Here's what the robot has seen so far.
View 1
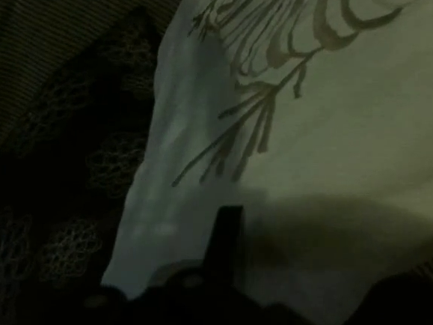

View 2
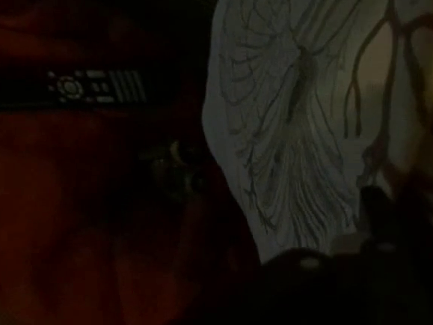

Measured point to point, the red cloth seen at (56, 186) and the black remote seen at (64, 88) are one hundred four millimetres apart.
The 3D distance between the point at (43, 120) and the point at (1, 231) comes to one hundred twenty-six millimetres.
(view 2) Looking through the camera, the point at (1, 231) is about six hundred twenty-four millimetres away.
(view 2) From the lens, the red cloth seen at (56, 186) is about six hundred eight millimetres away.
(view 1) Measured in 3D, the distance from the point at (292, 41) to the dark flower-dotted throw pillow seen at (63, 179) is two hundred seventy-three millimetres.
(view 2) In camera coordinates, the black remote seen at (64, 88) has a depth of six hundred three millimetres.
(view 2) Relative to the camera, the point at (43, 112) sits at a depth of six hundred twenty-eight millimetres.
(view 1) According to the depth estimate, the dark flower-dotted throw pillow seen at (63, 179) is four hundred twenty-six millimetres from the camera.
